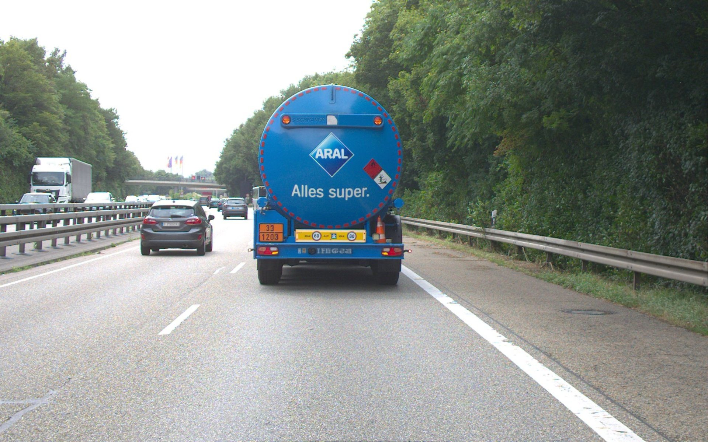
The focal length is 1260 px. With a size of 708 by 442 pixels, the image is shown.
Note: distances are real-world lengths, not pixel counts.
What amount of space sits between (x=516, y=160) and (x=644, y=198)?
19.7m

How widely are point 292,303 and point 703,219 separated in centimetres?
1053

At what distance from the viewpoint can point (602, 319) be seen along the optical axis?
53.2 feet

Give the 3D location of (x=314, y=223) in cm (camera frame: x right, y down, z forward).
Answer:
(-60, 10, 2017)

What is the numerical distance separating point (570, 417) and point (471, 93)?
92.0ft

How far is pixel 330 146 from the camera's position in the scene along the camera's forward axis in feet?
65.3

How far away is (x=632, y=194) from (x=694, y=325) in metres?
14.9

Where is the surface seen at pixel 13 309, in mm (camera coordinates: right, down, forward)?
(-4502, 1235, 16825)

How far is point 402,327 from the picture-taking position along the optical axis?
49.6ft

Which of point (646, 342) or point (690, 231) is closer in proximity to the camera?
point (646, 342)

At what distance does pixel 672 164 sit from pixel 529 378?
51.4ft

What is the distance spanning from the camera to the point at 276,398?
9720 millimetres

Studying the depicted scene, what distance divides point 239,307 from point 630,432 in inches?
391

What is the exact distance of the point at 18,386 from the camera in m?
10.2

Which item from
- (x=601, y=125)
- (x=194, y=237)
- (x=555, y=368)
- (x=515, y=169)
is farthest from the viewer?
(x=515, y=169)

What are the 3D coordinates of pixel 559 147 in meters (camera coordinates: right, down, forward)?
(6.73, -2.24, 40.98)

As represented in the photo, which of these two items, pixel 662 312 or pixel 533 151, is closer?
pixel 662 312

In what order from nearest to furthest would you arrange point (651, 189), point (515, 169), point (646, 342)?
point (646, 342)
point (651, 189)
point (515, 169)

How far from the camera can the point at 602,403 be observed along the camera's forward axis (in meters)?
9.60

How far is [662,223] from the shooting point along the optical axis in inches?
1062

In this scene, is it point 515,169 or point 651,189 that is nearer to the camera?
point 651,189

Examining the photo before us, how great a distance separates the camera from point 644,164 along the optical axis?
27270 millimetres

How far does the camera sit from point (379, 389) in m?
10.2
